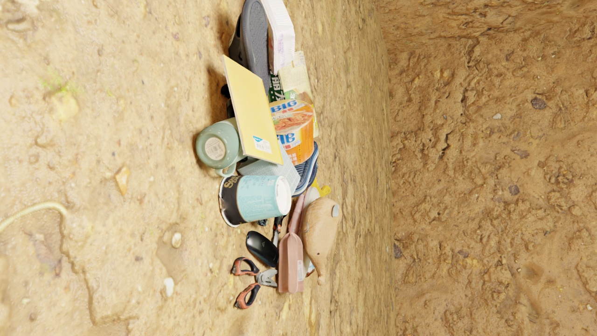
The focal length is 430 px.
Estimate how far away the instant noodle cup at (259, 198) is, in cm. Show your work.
Edge pixels: (219, 201), (291, 201)
Real span ~ 14.7 cm
Span in the image = 291 - 219 = 72 px
Distance = focal length * real span / span in the image = 430 * 14.7 / 72 = 87.8 cm
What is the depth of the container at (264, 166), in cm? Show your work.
Edge pixels: (238, 173), (283, 147)
Real span ~ 11.4 cm
Span in the image = sqrt((283 - 238)**2 + (173 - 147)**2) = 52 px
Distance = focal length * real span / span in the image = 430 * 11.4 / 52 = 94.3 cm
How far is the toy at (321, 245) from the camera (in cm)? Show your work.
Edge pixels: (338, 203), (317, 282)
Real span ~ 21.4 cm
Span in the image = sqrt((338 - 317)**2 + (282 - 203)**2) = 82 px
Distance = focal length * real span / span in the image = 430 * 21.4 / 82 = 112.2 cm
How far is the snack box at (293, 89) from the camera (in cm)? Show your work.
Edge pixels: (297, 50), (315, 137)
Real span ~ 23.7 cm
Span in the image = sqrt((315 - 297)**2 + (137 - 50)**2) = 89 px
Distance = focal length * real span / span in the image = 430 * 23.7 / 89 = 114.5 cm
